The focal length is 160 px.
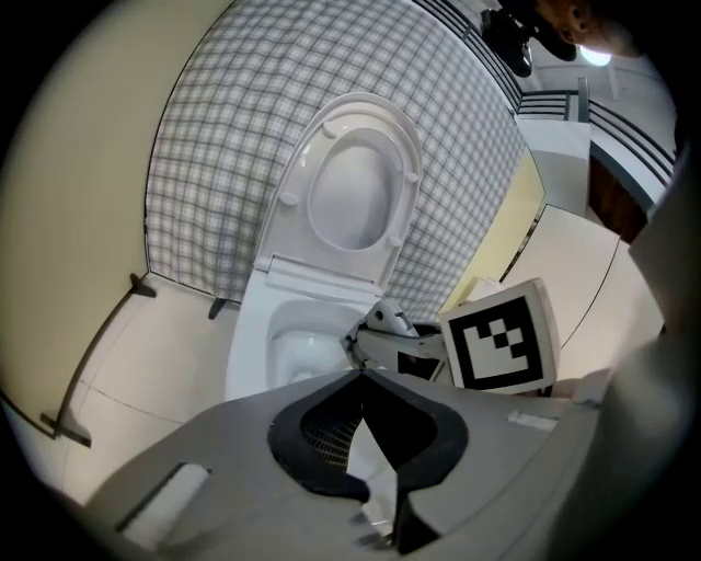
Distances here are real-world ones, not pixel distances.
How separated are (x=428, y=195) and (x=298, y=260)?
67.6 cm

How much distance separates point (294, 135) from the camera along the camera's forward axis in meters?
0.453

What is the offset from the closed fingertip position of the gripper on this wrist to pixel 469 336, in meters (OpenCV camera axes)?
(0.067, -0.018, -0.020)

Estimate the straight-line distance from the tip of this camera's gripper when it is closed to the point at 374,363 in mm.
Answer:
93

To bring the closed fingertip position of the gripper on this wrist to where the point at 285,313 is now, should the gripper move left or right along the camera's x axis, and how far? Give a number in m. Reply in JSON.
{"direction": "left", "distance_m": 0.155}

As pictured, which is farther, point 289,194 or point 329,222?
point 329,222

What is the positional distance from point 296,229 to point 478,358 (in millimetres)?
387

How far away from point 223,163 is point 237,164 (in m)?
0.054

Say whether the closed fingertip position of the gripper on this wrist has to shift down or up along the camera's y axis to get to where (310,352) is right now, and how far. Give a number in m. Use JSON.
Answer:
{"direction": "down", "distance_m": 0.147}

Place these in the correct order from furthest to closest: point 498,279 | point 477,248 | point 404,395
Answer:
point 498,279 → point 477,248 → point 404,395

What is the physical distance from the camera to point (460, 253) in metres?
0.967

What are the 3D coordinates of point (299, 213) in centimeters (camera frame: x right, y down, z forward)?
(-11.9, -15.4, 34.7)

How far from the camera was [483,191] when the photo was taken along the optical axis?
2.492 feet

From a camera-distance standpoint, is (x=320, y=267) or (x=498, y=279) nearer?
(x=320, y=267)

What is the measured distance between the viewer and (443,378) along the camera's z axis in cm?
10.5

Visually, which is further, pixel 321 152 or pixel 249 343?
pixel 321 152

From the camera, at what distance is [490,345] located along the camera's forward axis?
7.9 centimetres

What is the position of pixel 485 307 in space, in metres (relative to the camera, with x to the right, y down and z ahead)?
(0.082, 0.016, 0.085)

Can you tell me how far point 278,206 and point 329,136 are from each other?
0.195 metres

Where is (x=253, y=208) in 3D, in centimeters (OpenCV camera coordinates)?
(-37.8, -27.9, 54.9)

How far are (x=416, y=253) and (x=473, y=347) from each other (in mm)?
836

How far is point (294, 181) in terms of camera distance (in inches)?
12.41

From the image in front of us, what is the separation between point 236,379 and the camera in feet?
0.520

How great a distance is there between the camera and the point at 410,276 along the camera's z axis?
930 millimetres

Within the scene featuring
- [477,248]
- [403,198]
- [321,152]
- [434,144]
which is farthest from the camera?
[477,248]

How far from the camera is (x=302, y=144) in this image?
11.36 inches

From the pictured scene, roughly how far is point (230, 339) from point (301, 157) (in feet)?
2.366
